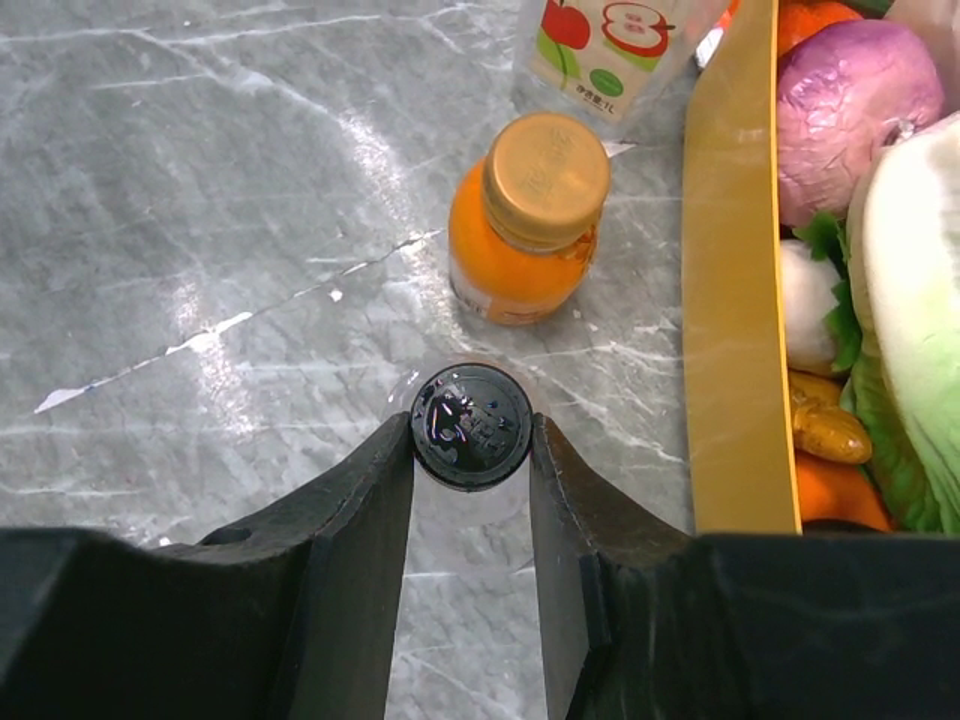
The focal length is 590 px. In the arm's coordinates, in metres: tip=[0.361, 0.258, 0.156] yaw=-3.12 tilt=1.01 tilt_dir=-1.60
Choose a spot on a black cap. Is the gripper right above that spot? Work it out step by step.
Black cap: at (471, 413)
Spot straight below the gripper: (470, 429)
Error right in the picture ~ -0.001 m
Error up in the picture ~ 0.004 m
Picture right, in the arm's axes = (cos(yaw), sin(yaw)) = (cos(-3.12), sin(-3.12)) = (-1.000, -0.022)
Picture up, in the arm's axes = (-sin(yaw), cos(yaw)) = (0.022, -1.000)
Move = error right * picture right + error up * picture up = -0.001 * (-1.000, -0.022) + 0.004 * (0.022, -1.000) = (0.001, -0.004) m
Goal = tip + move = (0.361, 0.258) + (0.001, -0.004) = (0.362, 0.254) m
Length of the move = sqrt(0.001**2 + (-0.004)**2) = 0.004 m
Lined up (within 0.02 m)? 0.004 < 0.02, so yes
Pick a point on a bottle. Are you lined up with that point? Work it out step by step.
Bottle: at (597, 60)
Spot straight below the gripper: (470, 429)
Error right in the picture ~ 0.056 m
Error up in the picture ~ 0.157 m
Picture right, in the arm's axes = (cos(yaw), sin(yaw)) = (cos(-3.12), sin(-3.12)) = (-1.000, -0.022)
Picture up, in the arm's axes = (-sin(yaw), cos(yaw)) = (0.022, -1.000)
Move = error right * picture right + error up * picture up = 0.056 * (-1.000, -0.022) + 0.157 * (0.022, -1.000) = (-0.053, -0.158) m
Goal = tip + move = (0.361, 0.258) + (-0.053, -0.158) = (0.308, 0.100) m
Length of the move = sqrt((-0.053)**2 + (-0.158)**2) = 0.167 m
Lined up (within 0.02 m)? 0.167 >= 0.02, so no
